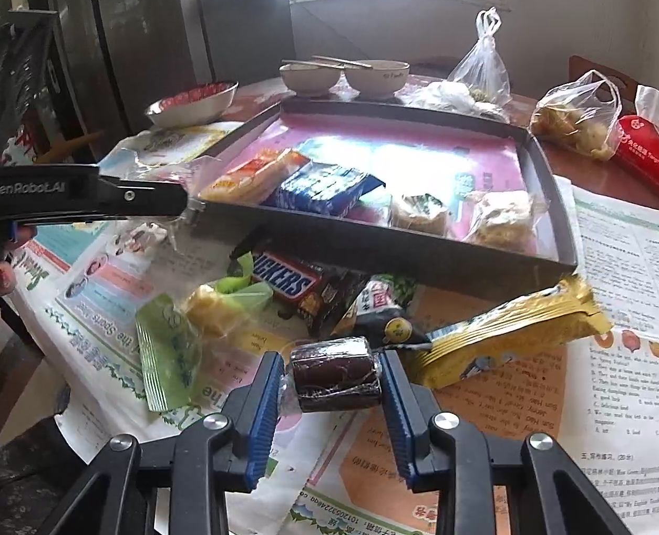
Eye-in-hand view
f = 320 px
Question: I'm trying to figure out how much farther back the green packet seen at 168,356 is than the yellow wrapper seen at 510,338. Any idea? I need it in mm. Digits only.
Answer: 42

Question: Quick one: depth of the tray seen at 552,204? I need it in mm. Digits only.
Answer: 198

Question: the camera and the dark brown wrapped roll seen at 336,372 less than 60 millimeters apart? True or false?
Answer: False.

